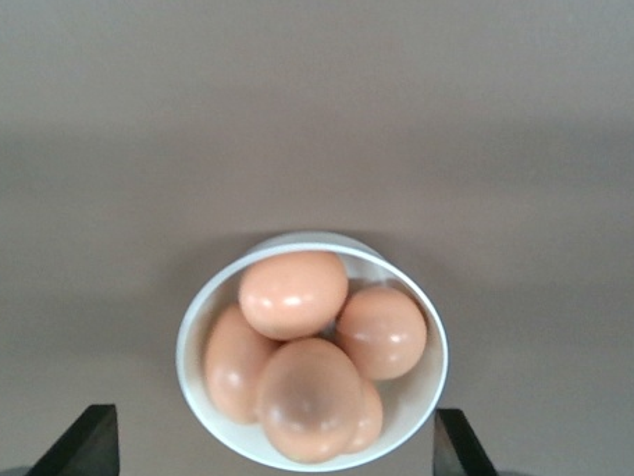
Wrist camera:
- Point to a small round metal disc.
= Small round metal disc not found.
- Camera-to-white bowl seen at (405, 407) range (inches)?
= 10.0
